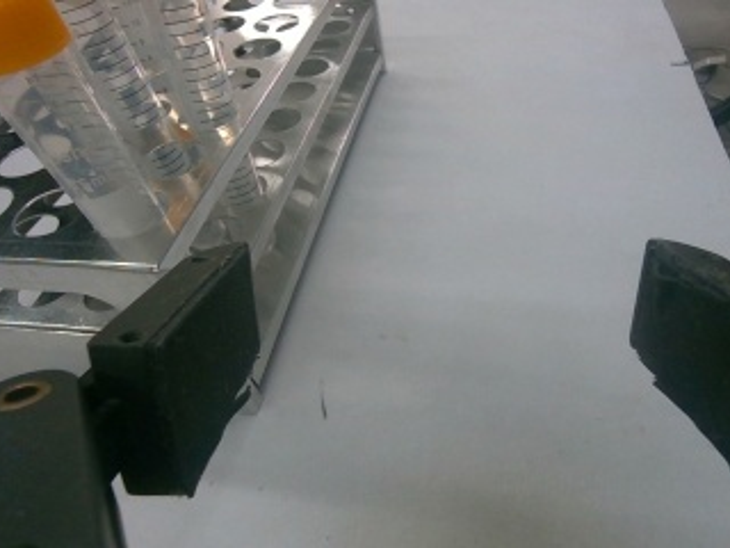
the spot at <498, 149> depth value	25.2 cm
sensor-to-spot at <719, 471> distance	13.5 cm
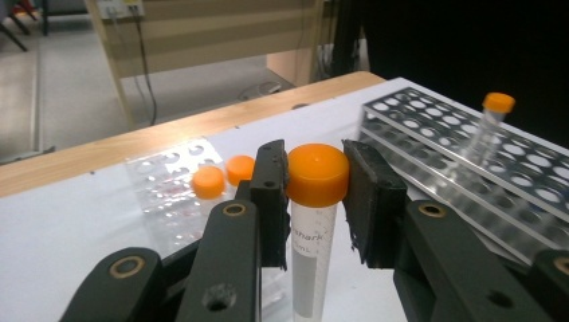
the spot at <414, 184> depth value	34.6 cm
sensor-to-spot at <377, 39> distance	142.8 cm
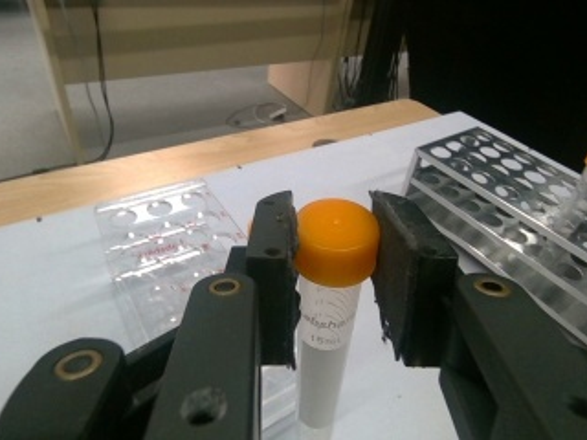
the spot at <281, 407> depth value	24.2 cm
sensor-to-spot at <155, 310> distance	21.2 cm
